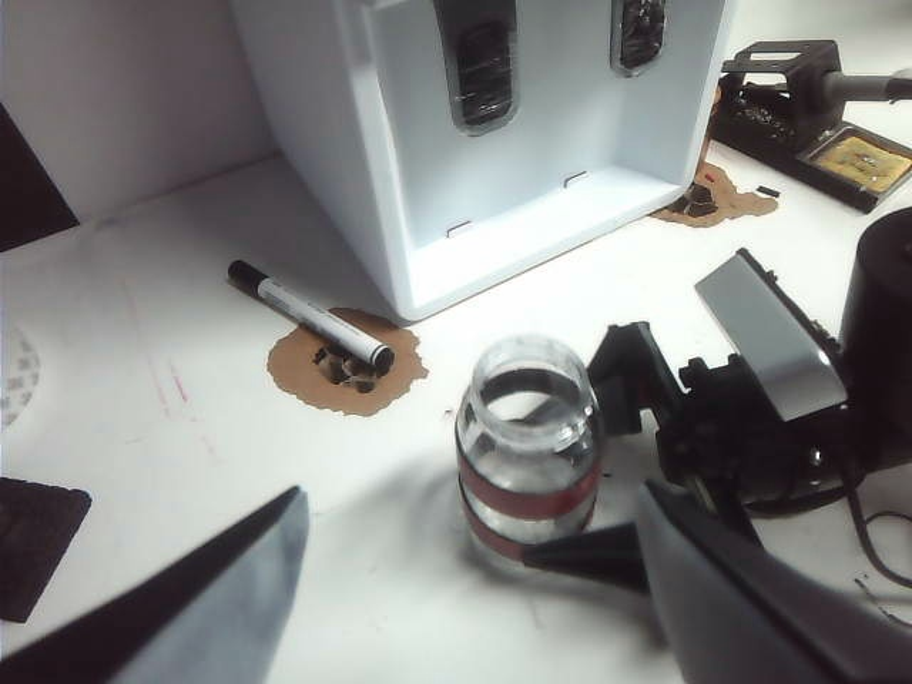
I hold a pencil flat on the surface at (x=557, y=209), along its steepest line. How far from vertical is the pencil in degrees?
87°
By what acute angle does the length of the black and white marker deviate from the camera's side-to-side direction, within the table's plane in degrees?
37°
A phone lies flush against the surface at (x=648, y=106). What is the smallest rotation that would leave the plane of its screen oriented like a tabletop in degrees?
87°
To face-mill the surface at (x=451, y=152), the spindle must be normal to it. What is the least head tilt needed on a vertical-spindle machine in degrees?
85°
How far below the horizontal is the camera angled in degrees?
52°
